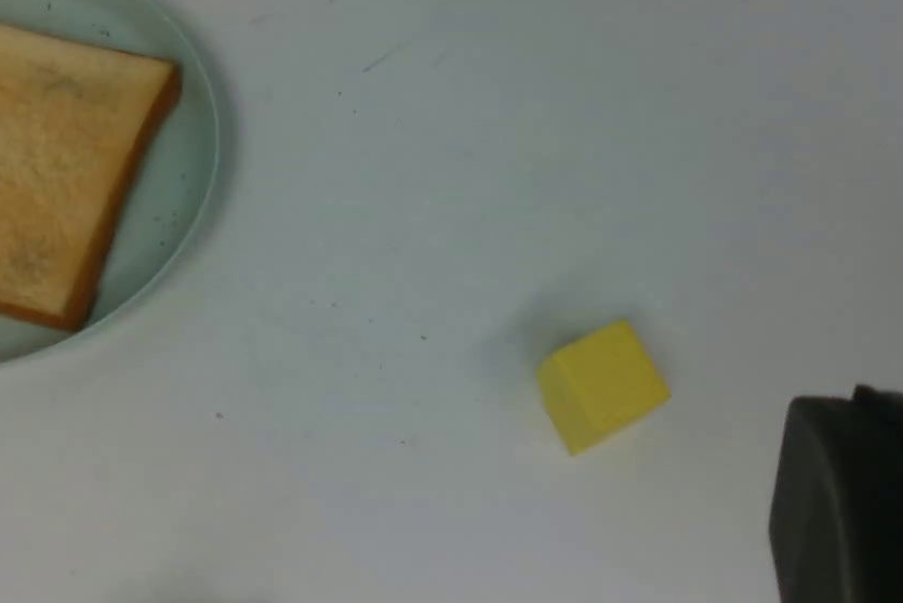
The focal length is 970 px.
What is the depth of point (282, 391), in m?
0.37
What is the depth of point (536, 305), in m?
0.41
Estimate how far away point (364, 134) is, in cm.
42.8
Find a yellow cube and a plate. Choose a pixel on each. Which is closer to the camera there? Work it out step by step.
Yellow cube: at (602, 384), depth ≈ 36.1 cm
Plate: at (200, 139), depth ≈ 40.6 cm
Compare the depths: 36.1 < 40.6
Closer to the camera: yellow cube
